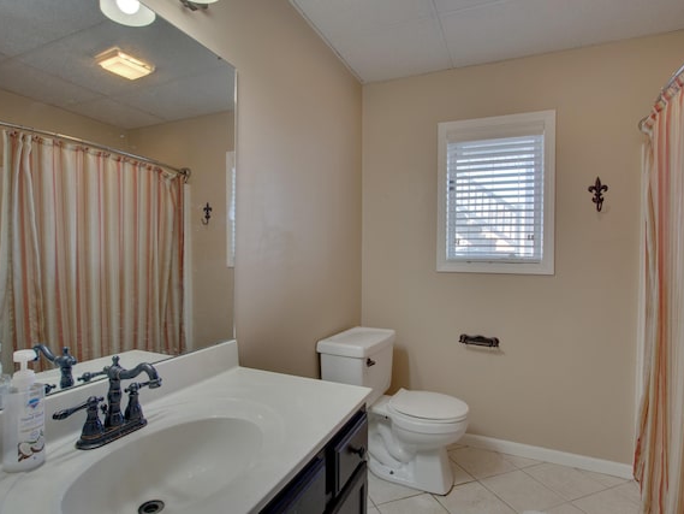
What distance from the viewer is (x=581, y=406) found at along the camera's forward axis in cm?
205

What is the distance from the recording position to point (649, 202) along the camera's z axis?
1.69 metres

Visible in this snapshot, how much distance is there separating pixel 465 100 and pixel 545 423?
2011mm

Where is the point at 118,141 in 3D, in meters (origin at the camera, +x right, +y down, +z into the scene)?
(-0.64, -0.33, 1.06)

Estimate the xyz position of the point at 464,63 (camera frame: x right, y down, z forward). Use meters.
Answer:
(0.75, -1.18, 2.20)

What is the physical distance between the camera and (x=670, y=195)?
140 cm

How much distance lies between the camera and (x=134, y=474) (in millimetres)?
842

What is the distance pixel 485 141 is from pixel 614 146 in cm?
67

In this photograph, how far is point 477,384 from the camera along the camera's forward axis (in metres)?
2.26

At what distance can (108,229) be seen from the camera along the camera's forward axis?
1020 millimetres

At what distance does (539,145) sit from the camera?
6.90ft

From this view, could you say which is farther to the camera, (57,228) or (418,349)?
(418,349)

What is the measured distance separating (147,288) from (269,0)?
1.31 meters

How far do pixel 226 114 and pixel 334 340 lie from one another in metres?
1.26

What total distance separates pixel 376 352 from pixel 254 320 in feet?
2.60

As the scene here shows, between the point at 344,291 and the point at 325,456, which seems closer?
the point at 325,456

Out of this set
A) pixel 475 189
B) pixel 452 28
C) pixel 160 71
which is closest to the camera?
pixel 160 71

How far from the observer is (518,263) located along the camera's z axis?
2153 mm

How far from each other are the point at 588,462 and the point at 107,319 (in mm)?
2487

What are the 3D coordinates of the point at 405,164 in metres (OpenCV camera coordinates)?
(0.43, -0.62, 2.41)

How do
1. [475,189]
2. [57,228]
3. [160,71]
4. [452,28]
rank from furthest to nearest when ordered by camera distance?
[475,189] > [452,28] > [160,71] > [57,228]

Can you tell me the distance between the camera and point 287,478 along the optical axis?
75cm

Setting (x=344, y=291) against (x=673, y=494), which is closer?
(x=673, y=494)
